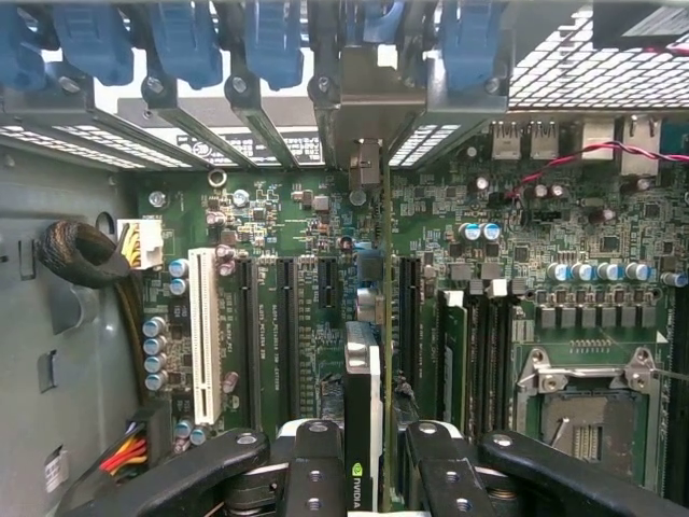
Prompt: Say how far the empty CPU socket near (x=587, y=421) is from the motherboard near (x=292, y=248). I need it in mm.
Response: 179 mm

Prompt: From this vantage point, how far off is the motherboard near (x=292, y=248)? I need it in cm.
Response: 21.4 cm

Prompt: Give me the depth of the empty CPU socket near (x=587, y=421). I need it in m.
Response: 0.221 m

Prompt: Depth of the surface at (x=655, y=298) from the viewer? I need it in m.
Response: 0.217 m

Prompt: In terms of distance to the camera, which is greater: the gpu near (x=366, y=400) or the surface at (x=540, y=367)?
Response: the surface at (x=540, y=367)

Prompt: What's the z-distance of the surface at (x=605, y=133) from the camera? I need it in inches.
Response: 7.2 in

